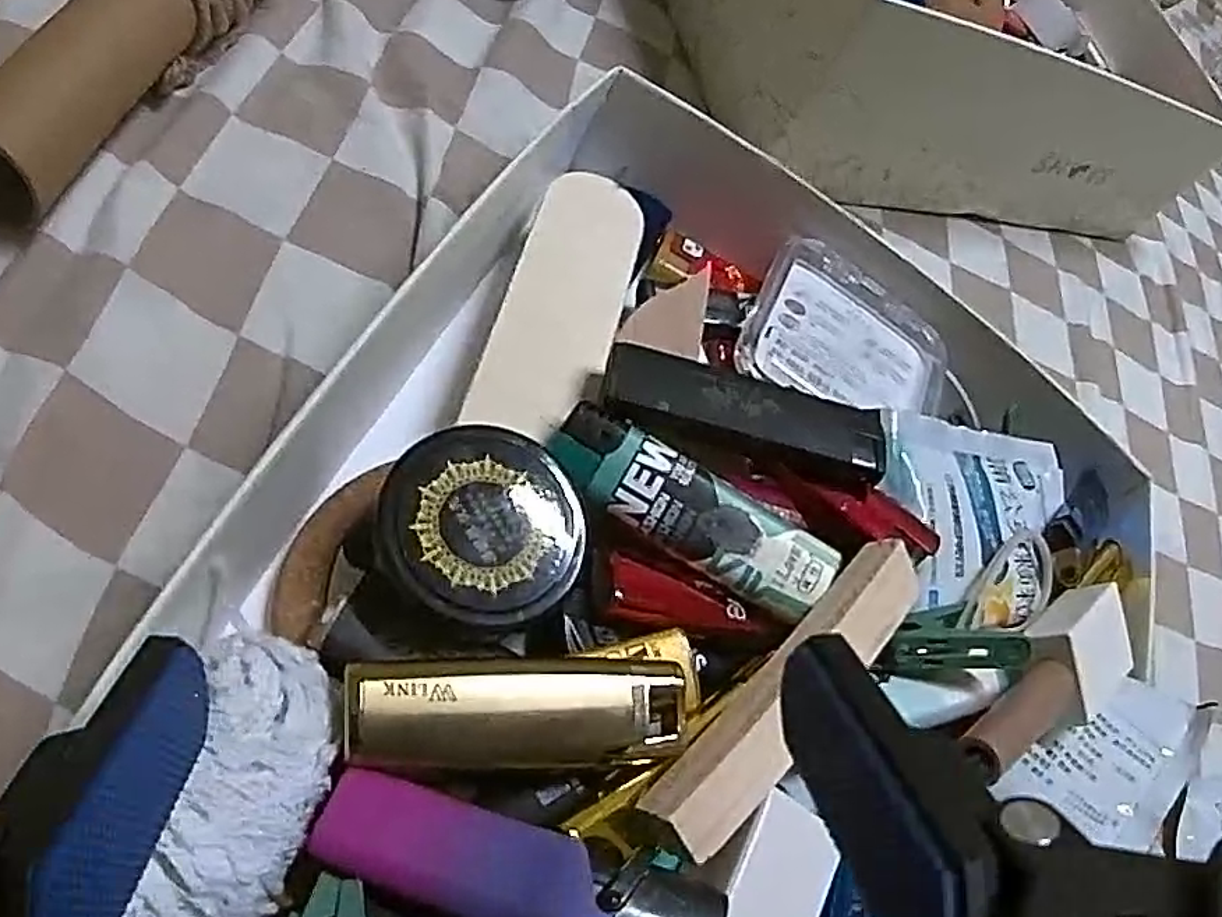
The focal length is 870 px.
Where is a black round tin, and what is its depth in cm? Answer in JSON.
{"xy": [476, 531], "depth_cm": 18.2}
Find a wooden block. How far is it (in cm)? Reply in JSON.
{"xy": [723, 776], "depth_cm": 16.2}
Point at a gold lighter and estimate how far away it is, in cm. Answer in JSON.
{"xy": [413, 713], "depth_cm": 15.9}
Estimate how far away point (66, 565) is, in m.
0.186
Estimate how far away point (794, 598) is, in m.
0.196
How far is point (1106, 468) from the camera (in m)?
0.264
